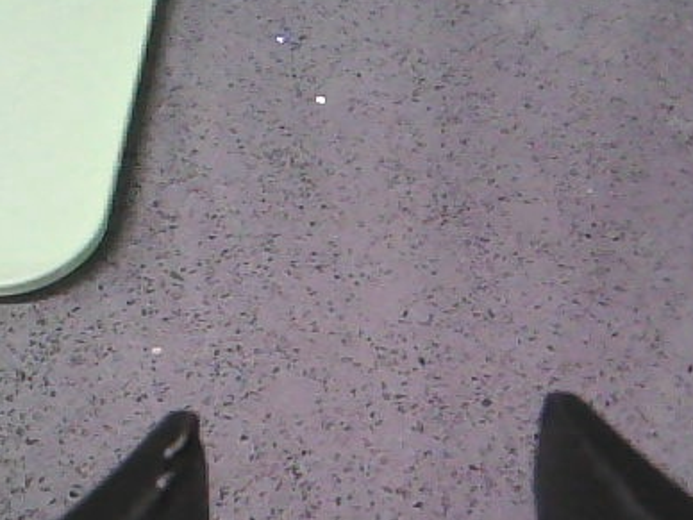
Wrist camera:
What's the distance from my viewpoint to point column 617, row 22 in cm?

43.1 centimeters

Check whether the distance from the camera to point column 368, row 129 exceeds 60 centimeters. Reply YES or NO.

NO

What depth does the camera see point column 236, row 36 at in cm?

42.7 centimeters

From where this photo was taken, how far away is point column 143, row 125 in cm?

38.9 centimeters

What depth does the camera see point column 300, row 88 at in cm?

40.3 centimeters

